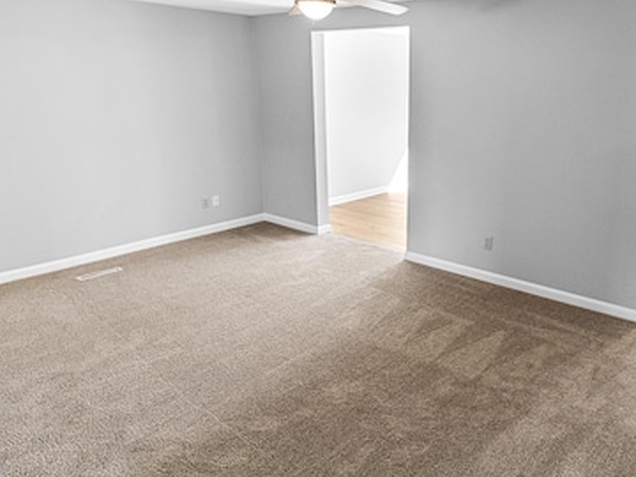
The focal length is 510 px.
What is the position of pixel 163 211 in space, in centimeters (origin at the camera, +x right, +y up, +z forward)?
(-155, 29, 567)

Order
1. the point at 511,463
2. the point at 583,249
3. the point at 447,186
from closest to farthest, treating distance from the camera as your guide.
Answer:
the point at 511,463
the point at 583,249
the point at 447,186

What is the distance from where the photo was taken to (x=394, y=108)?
773 cm

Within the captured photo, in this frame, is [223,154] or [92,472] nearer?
[92,472]

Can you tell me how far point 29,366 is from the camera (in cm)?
343

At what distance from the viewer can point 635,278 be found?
133 inches

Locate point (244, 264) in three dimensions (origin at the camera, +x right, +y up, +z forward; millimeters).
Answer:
(-653, -242, 5015)

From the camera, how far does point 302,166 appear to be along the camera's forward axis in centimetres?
577

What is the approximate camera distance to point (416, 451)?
236 centimetres

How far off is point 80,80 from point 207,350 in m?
2.88

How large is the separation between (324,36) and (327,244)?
220 centimetres

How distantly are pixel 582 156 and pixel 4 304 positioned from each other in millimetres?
4506

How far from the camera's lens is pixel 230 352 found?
11.2 ft

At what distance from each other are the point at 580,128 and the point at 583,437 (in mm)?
2198

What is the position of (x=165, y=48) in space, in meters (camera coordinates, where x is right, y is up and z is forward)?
(-1.43, 1.85, 5.27)

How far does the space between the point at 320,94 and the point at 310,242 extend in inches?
62.5

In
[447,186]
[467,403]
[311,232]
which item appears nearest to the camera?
[467,403]

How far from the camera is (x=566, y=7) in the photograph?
3.35 metres

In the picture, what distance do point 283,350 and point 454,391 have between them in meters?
1.15

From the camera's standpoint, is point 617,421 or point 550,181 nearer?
point 617,421

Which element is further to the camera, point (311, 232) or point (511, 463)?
point (311, 232)

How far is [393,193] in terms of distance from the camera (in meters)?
7.80

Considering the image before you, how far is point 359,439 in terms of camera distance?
8.15ft
